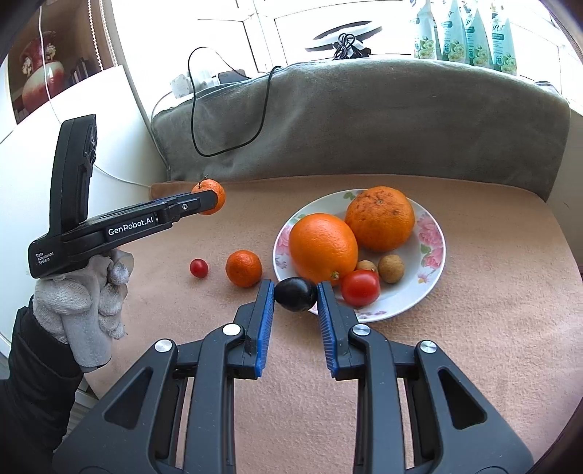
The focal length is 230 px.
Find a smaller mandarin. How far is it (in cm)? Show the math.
Location: (244, 268)
Edges: (243, 249), (243, 288)
Span in pixels = 288 - 249 = 39 px
True span: about 4.2 cm
Distance = focal length * true span / span in pixels = 230 * 4.2 / 39 = 24.8 cm
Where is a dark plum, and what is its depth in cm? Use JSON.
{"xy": [295, 293], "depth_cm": 11.7}
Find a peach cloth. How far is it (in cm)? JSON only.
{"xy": [473, 328], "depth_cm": 13.7}
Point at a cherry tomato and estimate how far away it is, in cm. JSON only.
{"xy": [198, 268], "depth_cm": 26.7}
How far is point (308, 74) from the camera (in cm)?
25.1
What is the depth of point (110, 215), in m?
0.117
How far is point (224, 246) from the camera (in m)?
0.310
